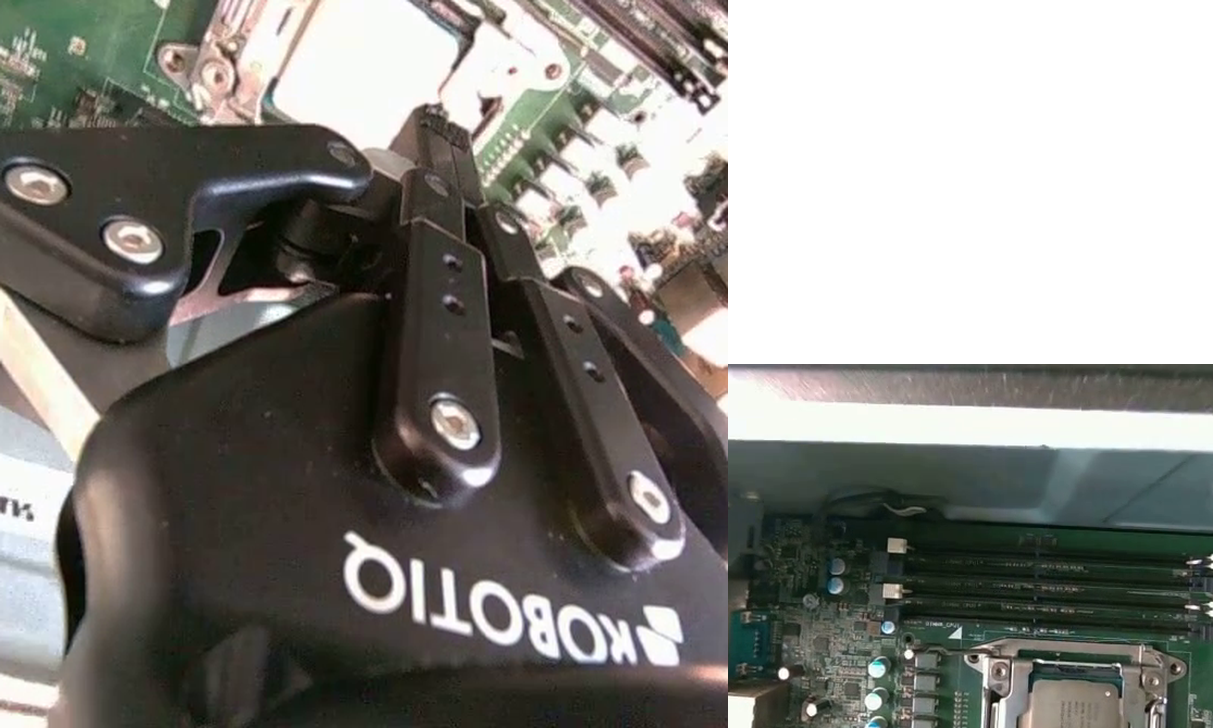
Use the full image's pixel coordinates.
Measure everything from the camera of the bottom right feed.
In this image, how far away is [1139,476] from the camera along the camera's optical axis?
0.113 metres

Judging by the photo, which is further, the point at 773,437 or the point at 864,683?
the point at 864,683

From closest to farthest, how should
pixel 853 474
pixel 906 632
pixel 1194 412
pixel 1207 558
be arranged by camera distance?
pixel 1194 412 → pixel 853 474 → pixel 1207 558 → pixel 906 632

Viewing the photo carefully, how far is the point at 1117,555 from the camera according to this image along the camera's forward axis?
0.199 metres

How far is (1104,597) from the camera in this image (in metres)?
0.198

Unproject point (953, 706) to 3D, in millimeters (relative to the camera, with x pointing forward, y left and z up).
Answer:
(202, 8, -76)

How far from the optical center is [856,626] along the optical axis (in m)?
0.210

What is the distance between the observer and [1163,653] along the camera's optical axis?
0.632 feet

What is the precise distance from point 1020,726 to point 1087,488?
0.383ft

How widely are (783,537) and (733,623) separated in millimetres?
47

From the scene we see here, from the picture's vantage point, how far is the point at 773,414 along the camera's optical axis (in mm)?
62

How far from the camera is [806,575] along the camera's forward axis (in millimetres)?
216

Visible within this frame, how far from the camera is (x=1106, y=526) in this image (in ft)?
0.637

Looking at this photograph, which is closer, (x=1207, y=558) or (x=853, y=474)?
(x=853, y=474)

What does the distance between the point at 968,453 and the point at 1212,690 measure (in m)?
0.161

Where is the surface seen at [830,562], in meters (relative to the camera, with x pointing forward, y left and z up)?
(0.209, 0.066, -0.008)

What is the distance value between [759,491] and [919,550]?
0.239ft
